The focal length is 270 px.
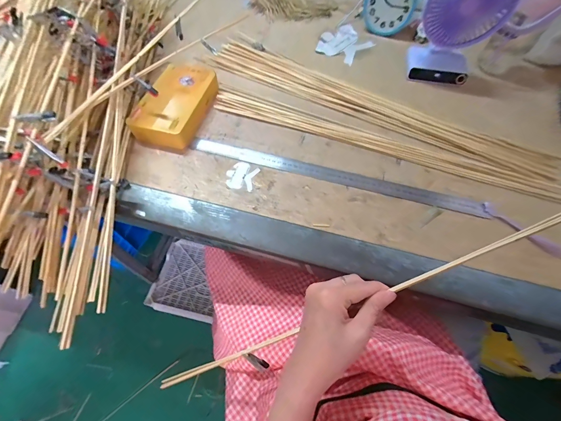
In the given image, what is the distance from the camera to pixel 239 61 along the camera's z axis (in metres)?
0.62

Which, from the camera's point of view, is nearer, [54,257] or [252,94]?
[54,257]

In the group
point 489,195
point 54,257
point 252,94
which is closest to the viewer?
point 54,257

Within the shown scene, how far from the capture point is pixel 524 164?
0.49 m

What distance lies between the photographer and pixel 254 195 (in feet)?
1.48

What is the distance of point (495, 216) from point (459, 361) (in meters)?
0.24

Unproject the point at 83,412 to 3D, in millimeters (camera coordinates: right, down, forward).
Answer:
(-611, 625, 842)

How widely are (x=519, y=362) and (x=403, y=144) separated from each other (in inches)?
28.36

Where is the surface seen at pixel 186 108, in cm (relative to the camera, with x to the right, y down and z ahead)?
(-16.9, -18.3, 48.9)

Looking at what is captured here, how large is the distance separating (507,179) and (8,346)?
56.67 inches

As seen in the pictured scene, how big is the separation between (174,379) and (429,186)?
516 millimetres

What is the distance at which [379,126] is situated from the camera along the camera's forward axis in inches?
20.90

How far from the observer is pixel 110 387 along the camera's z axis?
0.88 m

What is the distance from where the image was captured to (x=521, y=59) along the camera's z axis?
0.66 metres

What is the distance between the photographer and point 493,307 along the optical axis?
14.36 inches

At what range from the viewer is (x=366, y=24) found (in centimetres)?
69.5

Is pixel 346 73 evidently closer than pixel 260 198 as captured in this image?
No

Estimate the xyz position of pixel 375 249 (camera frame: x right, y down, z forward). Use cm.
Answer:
(14.1, 5.7, 40.3)

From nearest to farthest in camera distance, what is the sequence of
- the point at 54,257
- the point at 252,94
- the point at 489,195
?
the point at 54,257
the point at 489,195
the point at 252,94

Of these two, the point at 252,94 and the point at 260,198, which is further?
the point at 252,94

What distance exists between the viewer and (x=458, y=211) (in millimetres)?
446

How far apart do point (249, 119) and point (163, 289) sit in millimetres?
704

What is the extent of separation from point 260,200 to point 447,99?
0.51 metres
